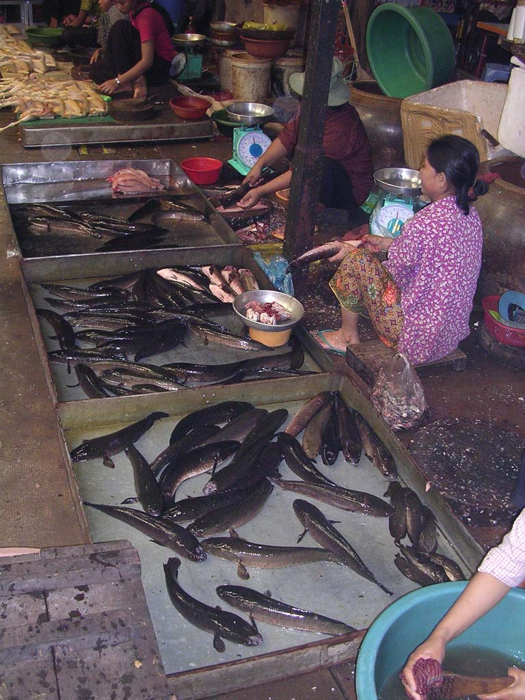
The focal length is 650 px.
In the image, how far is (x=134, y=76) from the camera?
31.7 feet

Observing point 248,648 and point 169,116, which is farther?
point 169,116

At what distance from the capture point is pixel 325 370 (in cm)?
450

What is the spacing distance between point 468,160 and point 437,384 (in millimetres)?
1573

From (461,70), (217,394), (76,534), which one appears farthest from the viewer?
(461,70)

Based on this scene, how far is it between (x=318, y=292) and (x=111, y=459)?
2655 mm

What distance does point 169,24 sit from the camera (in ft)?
35.0

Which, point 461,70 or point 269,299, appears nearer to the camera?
point 269,299

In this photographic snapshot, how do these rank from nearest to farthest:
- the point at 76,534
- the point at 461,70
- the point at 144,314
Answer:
the point at 76,534 < the point at 144,314 < the point at 461,70

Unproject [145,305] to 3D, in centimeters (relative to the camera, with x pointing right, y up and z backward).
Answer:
(-90, 34, -497)

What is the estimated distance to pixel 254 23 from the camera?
1029 centimetres

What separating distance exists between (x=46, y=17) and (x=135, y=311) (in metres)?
12.4

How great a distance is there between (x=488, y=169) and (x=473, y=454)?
9.71 ft

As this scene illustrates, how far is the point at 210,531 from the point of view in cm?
322

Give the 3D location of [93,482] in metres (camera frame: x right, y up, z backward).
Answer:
(-0.91, -0.71, -3.48)

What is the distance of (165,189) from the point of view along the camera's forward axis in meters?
7.33

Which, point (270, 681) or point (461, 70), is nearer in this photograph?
point (270, 681)

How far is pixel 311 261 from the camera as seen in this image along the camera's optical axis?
17.7 feet

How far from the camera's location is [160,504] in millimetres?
3281

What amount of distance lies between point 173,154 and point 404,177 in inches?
141

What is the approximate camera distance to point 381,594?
3078 mm

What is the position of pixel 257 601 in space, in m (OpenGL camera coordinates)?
(-0.02, -1.12, -2.88)

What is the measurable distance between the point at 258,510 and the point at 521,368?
2.56 m
